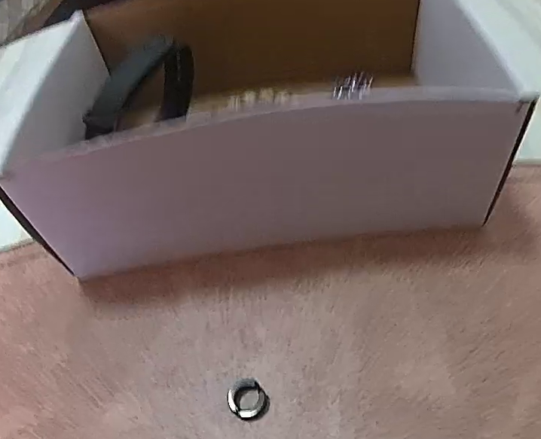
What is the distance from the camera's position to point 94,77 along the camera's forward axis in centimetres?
22.2

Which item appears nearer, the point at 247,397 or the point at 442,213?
the point at 247,397

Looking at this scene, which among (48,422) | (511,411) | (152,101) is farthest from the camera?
(152,101)

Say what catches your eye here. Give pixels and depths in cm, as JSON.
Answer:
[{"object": "open white box", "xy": [268, 189], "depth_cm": 16.0}, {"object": "black strap", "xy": [134, 77], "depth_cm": 19.0}, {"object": "pink blanket", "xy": [42, 437], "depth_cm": 15.2}]

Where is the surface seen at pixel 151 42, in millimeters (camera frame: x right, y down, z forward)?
(-57, -85, 203)

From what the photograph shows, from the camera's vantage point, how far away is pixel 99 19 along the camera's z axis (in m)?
0.216

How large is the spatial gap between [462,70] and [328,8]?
8.1 centimetres

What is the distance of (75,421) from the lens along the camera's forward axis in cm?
15.4

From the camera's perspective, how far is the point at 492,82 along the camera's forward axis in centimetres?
15.2

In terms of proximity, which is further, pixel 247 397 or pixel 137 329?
pixel 137 329

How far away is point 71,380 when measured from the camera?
16.5 centimetres

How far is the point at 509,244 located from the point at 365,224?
0.205 ft

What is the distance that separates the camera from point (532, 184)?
0.640ft

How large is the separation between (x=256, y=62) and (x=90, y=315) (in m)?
0.154

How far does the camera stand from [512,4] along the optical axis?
1.053 feet

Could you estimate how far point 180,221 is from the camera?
17.0 cm

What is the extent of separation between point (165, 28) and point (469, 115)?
0.163 meters

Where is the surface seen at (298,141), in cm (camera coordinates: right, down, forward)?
(0.8, -2.4, 14.3)
